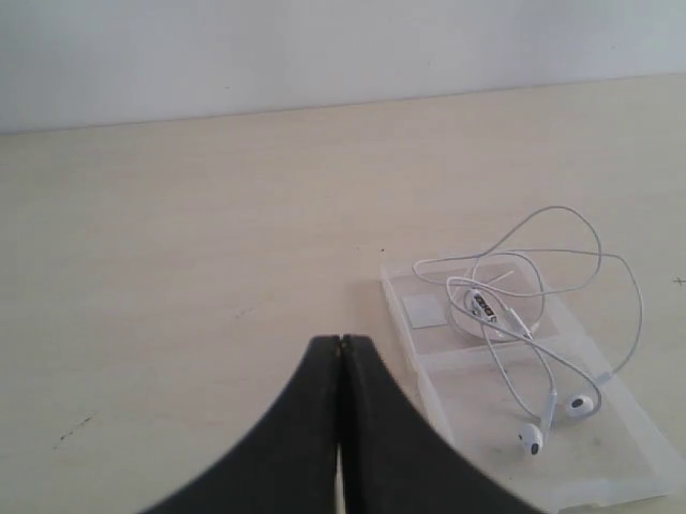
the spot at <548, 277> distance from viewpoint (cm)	41.6
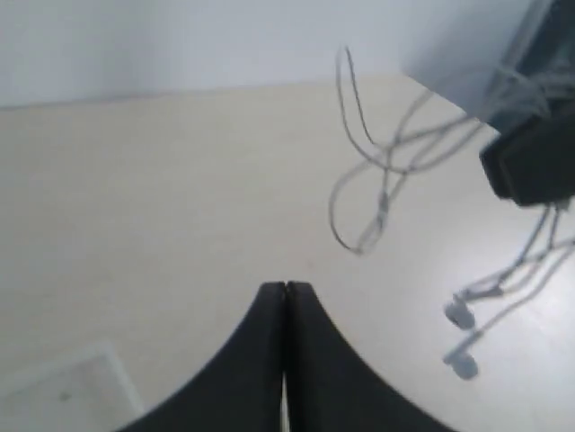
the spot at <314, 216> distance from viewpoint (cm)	54.6
